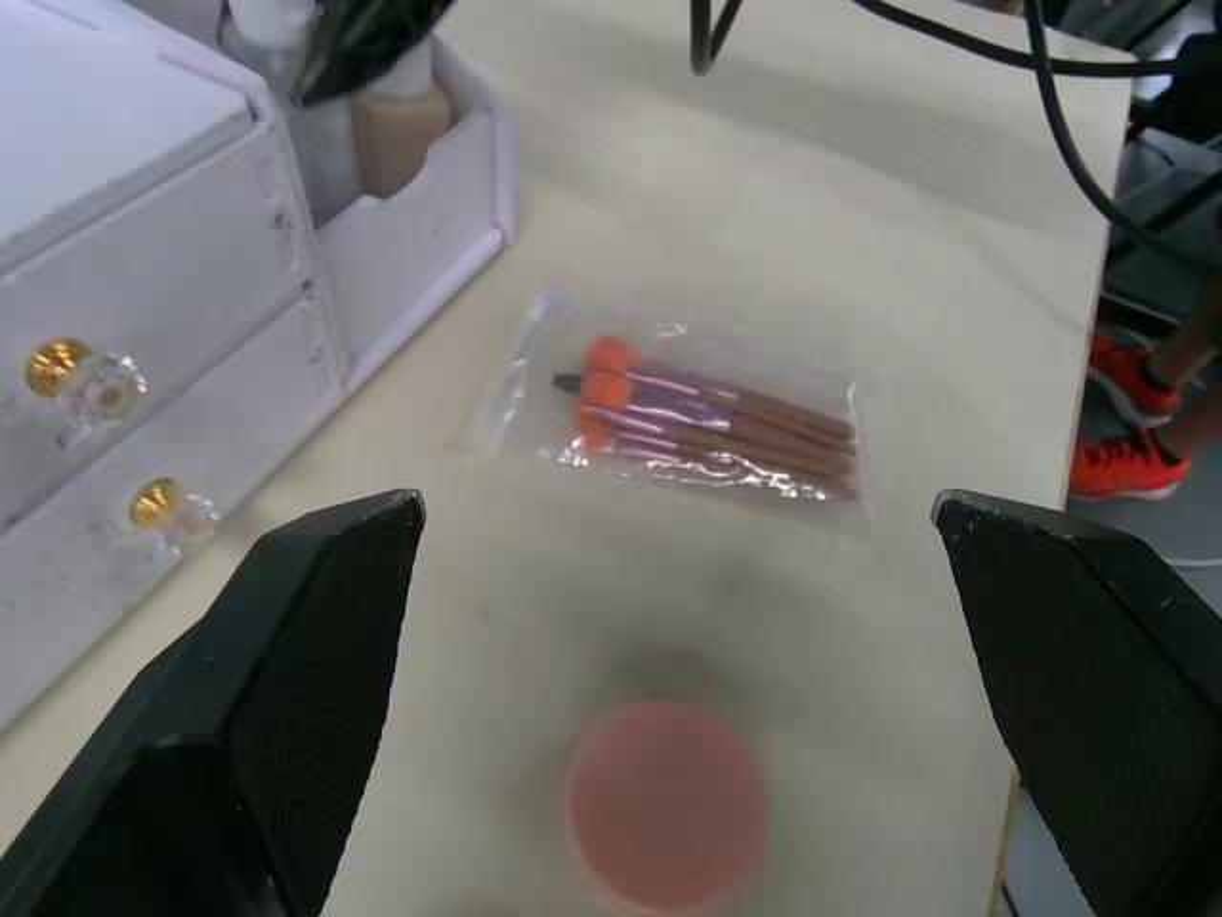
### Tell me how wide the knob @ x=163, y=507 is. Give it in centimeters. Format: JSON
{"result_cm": 1.4}

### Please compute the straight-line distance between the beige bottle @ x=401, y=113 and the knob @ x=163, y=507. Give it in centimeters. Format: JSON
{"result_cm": 16.4}

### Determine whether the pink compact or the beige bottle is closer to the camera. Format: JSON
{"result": "pink compact"}

